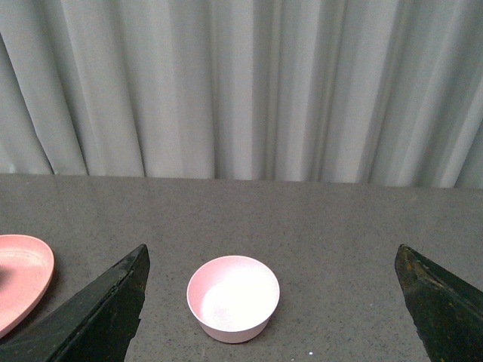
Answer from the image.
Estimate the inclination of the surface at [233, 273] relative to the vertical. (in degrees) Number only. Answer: 29
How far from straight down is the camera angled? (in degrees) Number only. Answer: 60
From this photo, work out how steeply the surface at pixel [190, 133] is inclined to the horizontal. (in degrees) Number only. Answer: 87
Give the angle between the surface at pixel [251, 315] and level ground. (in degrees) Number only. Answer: 6
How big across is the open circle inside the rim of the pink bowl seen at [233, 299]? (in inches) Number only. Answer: 4.6
